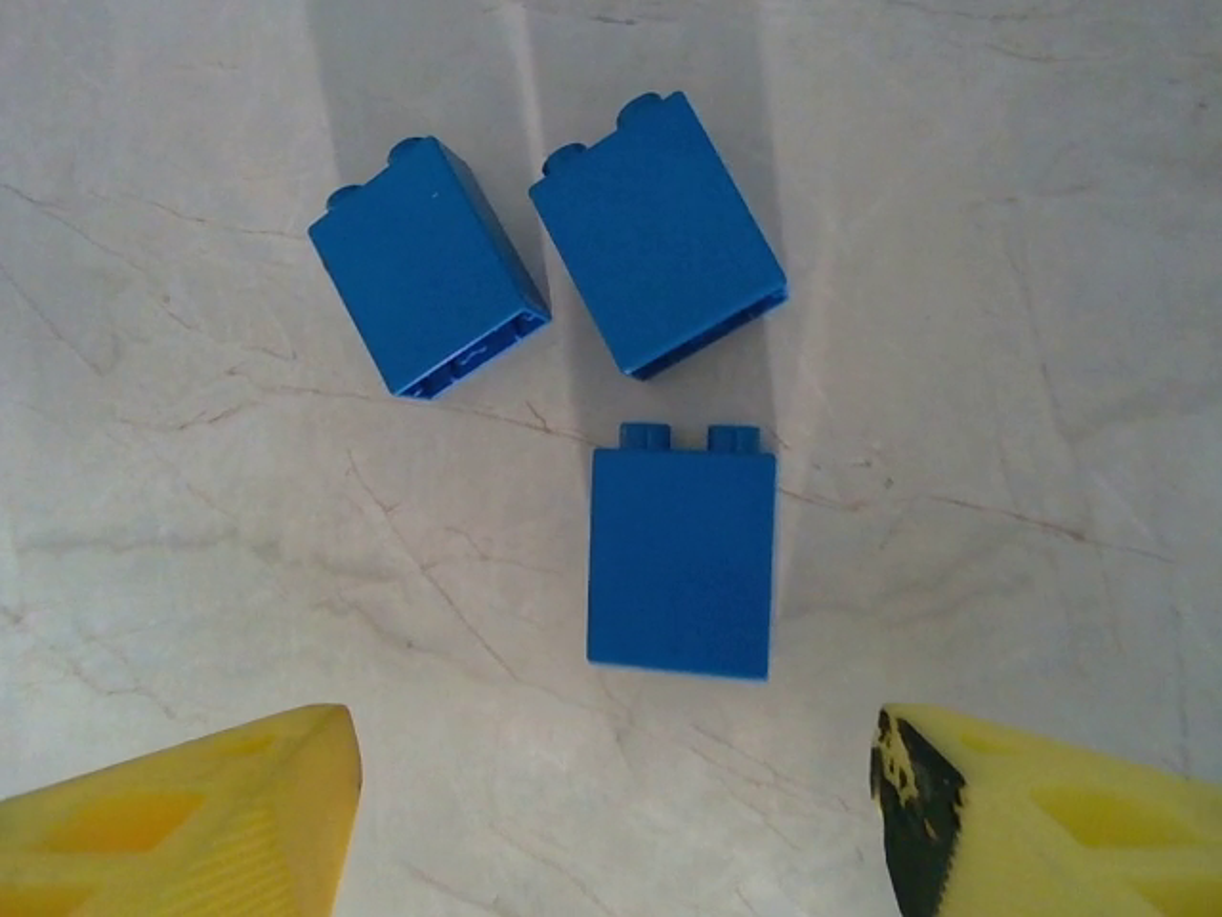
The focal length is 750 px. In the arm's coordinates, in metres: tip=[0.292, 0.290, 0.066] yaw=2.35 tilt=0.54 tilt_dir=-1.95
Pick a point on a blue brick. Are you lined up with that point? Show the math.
Blue brick: pixel (440, 295)
Spot straight below the gripper: (663, 670)
Offset right in the image ~ -0.041 m
Offset up in the image ~ 0.067 m
Image right, in the arm's axes = (cos(yaw), sin(yaw)) = (cos(2.35), sin(2.35)) = (-0.703, 0.711)
Image up, in the arm's axes = (-sin(yaw), cos(yaw)) = (-0.711, -0.703)
Move = offset right * image right + offset up * image up = -0.041 * (-0.703, 0.711) + 0.067 * (-0.711, -0.703) = (-0.019, -0.076) m
Target = tip + move = (0.292, 0.290) + (-0.019, -0.076) = (0.273, 0.214) m
Length of the move = sqrt((-0.019)**2 + (-0.076)**2) = 0.078 m
Lined up (within 0.02 m)? 0.078 >= 0.02, so no
